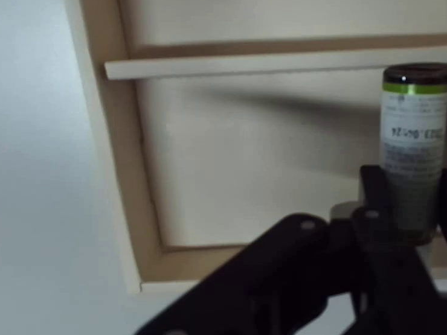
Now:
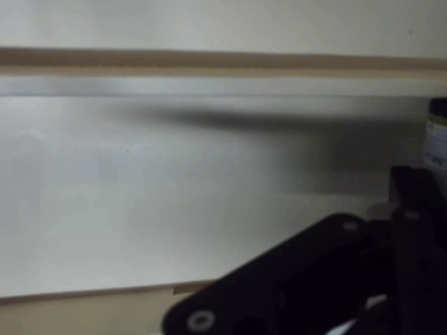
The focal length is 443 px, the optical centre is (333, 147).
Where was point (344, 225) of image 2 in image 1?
on the gripper
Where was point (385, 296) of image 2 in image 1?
on the gripper
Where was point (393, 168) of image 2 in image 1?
on the gripper
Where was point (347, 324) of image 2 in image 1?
on the gripper
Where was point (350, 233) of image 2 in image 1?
on the gripper
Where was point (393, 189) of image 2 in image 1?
on the gripper
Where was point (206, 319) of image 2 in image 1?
on the gripper
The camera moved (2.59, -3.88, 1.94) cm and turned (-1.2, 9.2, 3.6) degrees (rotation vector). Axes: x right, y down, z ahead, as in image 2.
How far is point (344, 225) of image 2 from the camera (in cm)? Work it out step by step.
Match in image 1: it moves with the camera, so can't triangulate
Estimated depth: about 11.9 cm
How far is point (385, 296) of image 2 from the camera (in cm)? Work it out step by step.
Match in image 1: it moves with the camera, so can't triangulate
Estimated depth: about 12.6 cm
